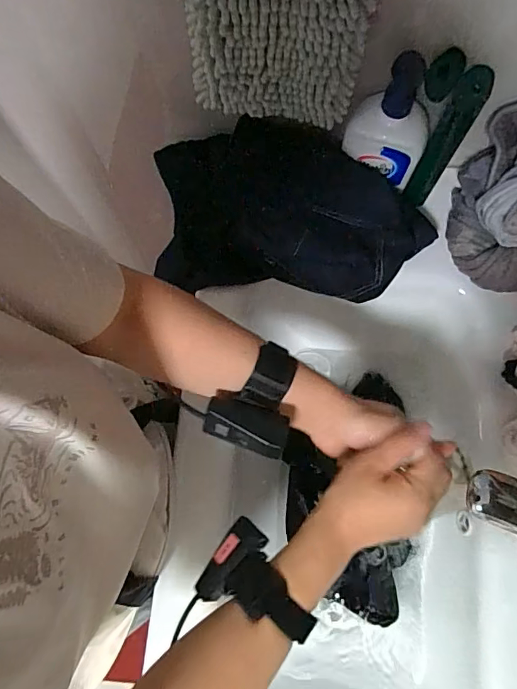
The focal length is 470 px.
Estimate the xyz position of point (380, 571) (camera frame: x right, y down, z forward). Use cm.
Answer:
(14.5, 26.9, 55.4)

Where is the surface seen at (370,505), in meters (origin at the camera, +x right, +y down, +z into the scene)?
(0.088, 0.127, 0.368)

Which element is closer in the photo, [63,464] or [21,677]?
[21,677]

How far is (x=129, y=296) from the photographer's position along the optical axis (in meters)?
0.353

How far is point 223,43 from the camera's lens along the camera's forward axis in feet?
1.319

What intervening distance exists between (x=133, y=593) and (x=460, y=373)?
45.8 cm

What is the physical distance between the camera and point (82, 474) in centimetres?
29.9

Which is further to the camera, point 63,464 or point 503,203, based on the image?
point 503,203

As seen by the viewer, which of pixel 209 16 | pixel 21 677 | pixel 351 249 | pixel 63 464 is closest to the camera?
pixel 21 677

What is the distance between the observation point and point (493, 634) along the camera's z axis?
0.528 metres

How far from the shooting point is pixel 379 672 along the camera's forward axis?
1.865ft

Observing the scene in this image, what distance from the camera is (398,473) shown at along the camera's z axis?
1.249 ft

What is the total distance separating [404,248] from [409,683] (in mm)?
522

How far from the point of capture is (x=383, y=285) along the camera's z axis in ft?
1.882

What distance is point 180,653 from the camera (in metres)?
0.333

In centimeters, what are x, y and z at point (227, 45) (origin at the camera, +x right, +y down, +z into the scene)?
(-2.6, -25.7, 40.2)

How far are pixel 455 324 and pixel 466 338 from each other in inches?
0.88

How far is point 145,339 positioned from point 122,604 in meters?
0.255

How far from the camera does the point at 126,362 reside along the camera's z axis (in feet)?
1.251

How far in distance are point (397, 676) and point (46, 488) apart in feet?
1.712

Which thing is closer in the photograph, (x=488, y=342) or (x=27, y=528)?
(x=27, y=528)

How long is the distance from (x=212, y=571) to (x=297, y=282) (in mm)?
343

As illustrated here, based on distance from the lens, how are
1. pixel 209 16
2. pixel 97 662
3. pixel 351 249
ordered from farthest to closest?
pixel 351 249 > pixel 97 662 > pixel 209 16
